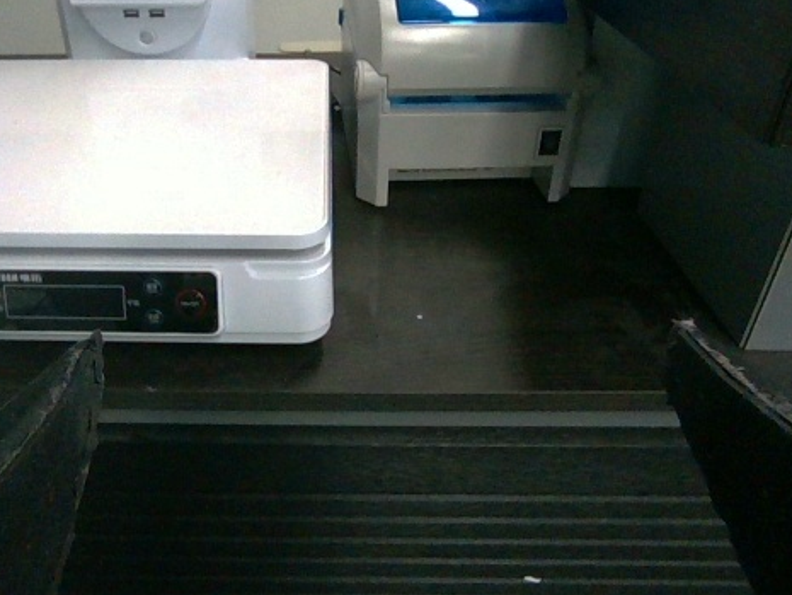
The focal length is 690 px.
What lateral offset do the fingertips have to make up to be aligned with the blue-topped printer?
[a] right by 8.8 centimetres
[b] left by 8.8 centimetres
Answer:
a
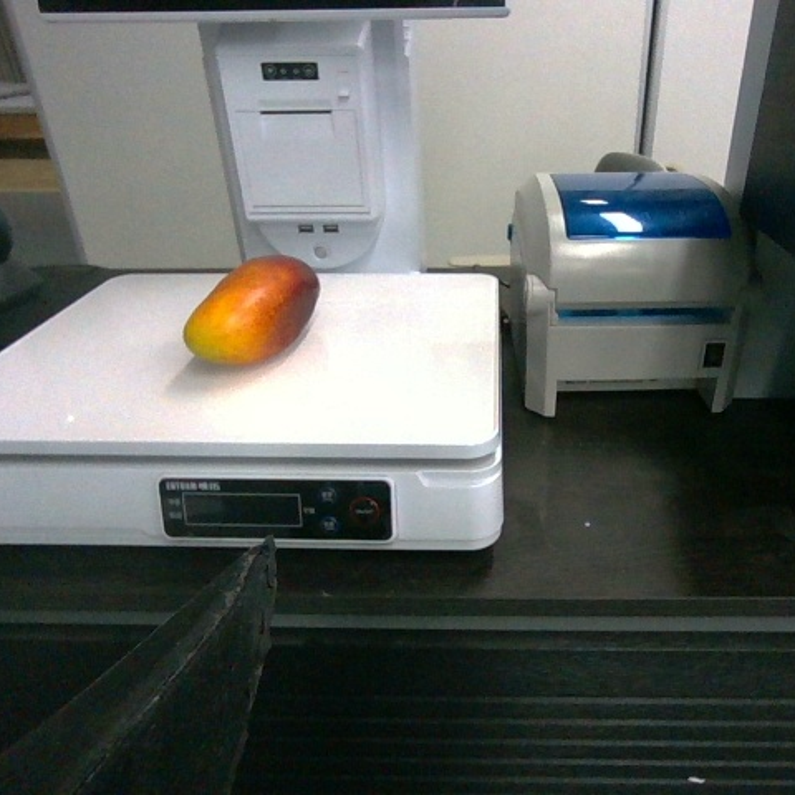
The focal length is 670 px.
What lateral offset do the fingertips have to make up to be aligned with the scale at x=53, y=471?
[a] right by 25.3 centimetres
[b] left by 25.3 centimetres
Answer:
b
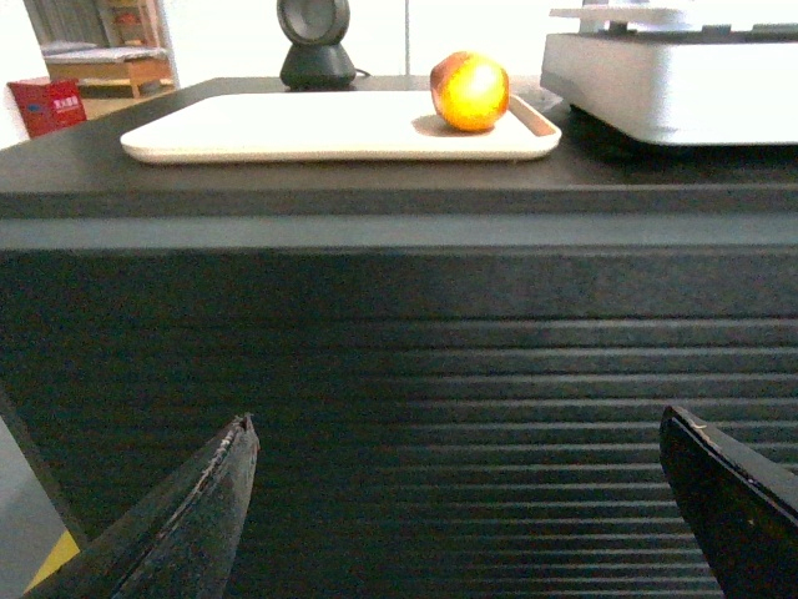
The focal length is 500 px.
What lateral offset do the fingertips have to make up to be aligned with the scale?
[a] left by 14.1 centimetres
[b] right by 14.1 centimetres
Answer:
b
